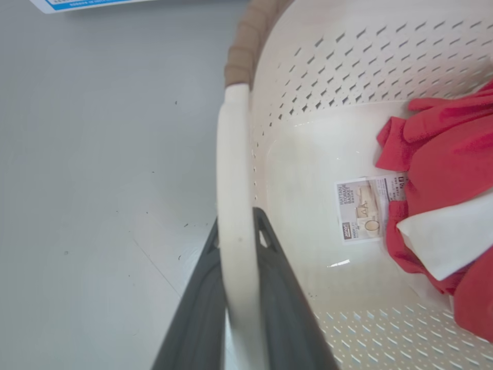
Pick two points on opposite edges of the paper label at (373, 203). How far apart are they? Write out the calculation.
True size ~ 5.7 cm
Opposite edges: (370, 177), (378, 239)
Size in the image = sqrt((378 - 370)**2 + (239 - 177)**2) = 63 px
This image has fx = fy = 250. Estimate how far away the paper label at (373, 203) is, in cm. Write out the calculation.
Distance from the camera = focal length * true size / size in the image = 250 * 5.7 / 63 = 22.6 cm
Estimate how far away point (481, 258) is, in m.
0.163
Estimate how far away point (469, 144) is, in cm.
16.4
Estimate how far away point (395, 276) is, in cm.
22.3
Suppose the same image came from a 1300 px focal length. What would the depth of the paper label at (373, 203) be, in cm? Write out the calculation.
Distance from the camera = focal length * true size / size in the image = 1300 * 5.7 / 63 = 117.6 cm
